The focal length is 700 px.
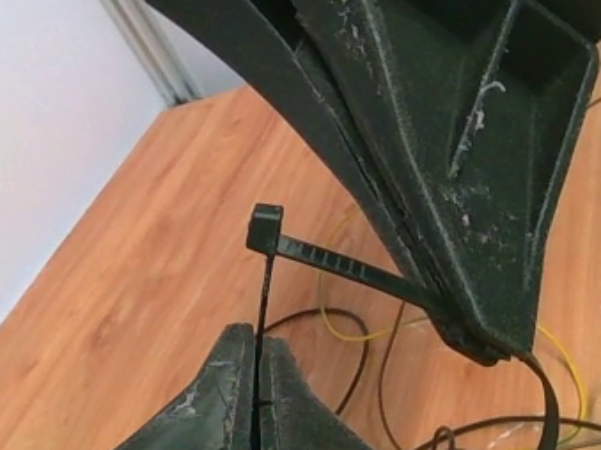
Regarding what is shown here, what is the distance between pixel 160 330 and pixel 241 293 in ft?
0.22

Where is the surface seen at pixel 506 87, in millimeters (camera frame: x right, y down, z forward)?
(47, -32, 165)

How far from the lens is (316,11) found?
147mm

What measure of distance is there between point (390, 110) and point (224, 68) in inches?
30.29

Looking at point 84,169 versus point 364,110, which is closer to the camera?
point 364,110

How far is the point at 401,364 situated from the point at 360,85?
0.814ft

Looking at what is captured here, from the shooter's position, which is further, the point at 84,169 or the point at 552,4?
the point at 84,169

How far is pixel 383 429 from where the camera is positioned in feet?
1.11

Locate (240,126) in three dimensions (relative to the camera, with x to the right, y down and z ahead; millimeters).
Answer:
(-62, -99, 702)

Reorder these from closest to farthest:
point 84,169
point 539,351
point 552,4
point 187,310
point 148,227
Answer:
point 552,4 → point 539,351 → point 187,310 → point 148,227 → point 84,169

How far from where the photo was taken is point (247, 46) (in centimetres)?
16.4

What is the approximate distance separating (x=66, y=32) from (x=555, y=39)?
706 mm

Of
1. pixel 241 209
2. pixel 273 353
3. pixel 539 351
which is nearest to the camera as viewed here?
pixel 273 353

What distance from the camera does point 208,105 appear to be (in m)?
0.79

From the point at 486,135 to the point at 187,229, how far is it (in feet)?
1.50

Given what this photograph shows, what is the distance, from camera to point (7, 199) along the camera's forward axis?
66.6 centimetres

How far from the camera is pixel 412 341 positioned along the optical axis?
37.5 centimetres

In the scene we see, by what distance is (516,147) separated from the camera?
0.16m

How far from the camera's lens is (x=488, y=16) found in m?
0.16

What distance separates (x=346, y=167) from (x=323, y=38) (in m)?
0.03

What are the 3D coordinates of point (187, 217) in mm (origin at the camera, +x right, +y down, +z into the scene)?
(-100, -7, 606)

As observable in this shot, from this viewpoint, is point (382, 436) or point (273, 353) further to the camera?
point (382, 436)

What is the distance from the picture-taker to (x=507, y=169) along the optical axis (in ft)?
0.50
